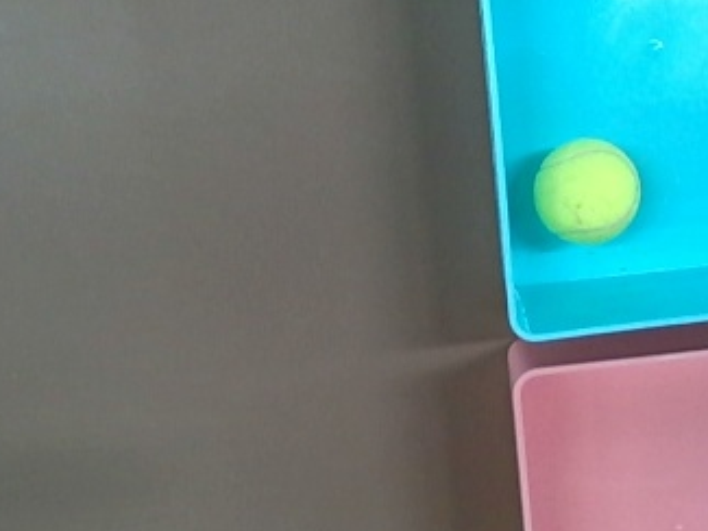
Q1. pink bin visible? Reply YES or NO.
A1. YES

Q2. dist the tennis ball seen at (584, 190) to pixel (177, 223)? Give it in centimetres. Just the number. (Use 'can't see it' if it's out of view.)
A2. 26.4

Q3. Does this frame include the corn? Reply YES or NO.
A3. NO

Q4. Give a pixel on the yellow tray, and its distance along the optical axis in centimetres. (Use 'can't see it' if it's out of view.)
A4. can't see it

